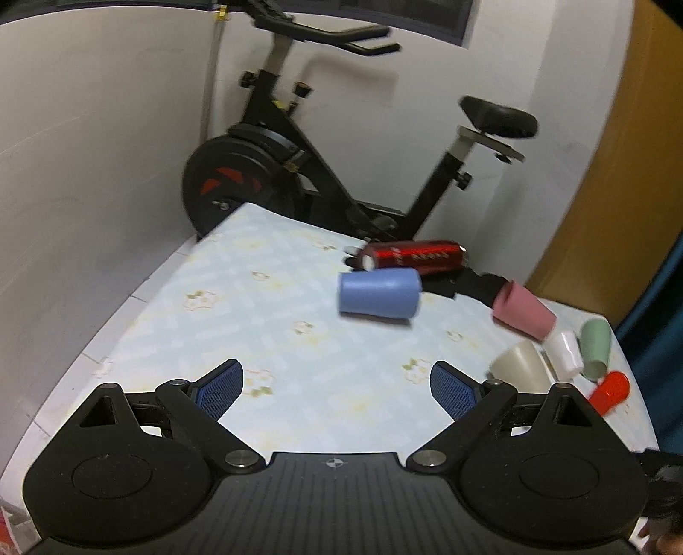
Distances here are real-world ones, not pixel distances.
Operator: How much is the distance from the point at x=496, y=177 to the point at x=466, y=349?
Robot: 88.1 cm
Operator: How far off is the point at x=552, y=155 from whoever took this picture?
Robot: 64.9 cm
Operator: Could you tell me how far apart the point at x=552, y=155 and the point at x=172, y=391 really are?
Robot: 91.6 cm
Operator: Need depth of the point at x=389, y=191 from the camera.
Robot: 115.0 cm
Operator: please estimate depth for the point at x=172, y=391
Robot: 8.5 cm
